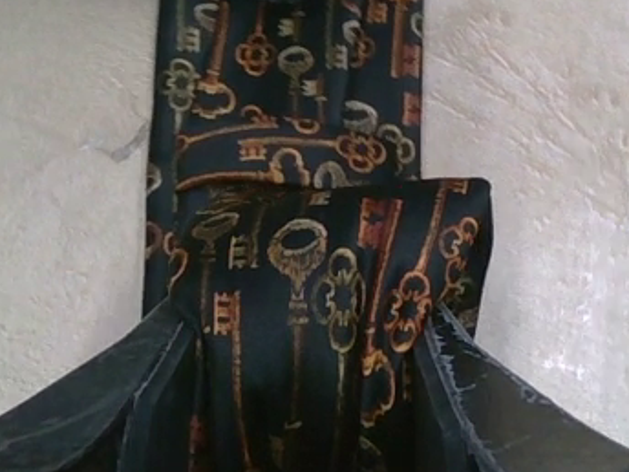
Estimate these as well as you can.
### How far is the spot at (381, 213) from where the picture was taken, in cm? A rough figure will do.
15 centimeters

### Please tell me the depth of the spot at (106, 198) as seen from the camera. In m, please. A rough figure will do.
0.18 meters

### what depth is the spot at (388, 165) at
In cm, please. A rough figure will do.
18 centimeters

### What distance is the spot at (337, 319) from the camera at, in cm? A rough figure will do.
13 centimeters

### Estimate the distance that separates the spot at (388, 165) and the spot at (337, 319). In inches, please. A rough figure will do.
2 inches

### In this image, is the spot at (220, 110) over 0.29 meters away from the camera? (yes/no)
no

